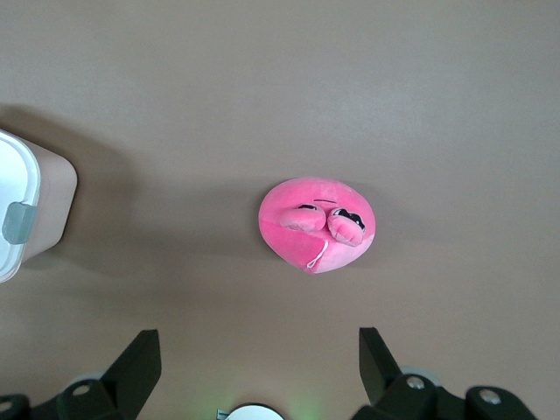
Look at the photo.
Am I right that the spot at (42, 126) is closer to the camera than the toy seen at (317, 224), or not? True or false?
False.

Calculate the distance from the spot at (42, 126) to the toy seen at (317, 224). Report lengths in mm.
The Euclidean distance from the spot at (42, 126) to the toy seen at (317, 224) measures 572 mm.

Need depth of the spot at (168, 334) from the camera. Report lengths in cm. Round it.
The spot at (168, 334) is at a depth of 70 cm.

